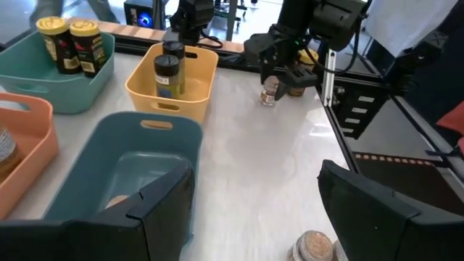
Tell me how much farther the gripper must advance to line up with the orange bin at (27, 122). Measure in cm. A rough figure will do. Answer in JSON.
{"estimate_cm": 24}
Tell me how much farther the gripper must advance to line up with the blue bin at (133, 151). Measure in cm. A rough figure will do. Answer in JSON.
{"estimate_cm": 24}
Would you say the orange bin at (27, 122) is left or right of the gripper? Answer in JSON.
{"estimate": "left"}
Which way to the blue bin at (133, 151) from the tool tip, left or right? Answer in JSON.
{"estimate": "left"}
